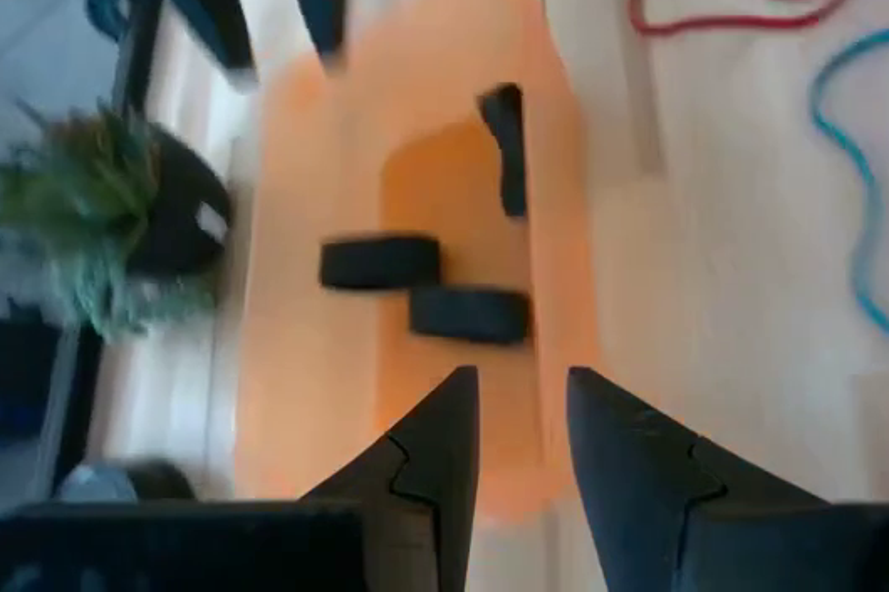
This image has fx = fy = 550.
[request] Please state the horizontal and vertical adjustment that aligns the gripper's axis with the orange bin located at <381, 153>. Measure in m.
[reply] 0.059m left; 0.028m up
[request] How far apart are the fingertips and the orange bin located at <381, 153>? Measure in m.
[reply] 0.205m
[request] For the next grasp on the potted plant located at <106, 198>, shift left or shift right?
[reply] left
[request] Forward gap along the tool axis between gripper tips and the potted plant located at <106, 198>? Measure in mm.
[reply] 167mm
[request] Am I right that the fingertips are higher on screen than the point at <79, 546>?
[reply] yes
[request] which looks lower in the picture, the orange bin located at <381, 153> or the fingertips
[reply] the fingertips
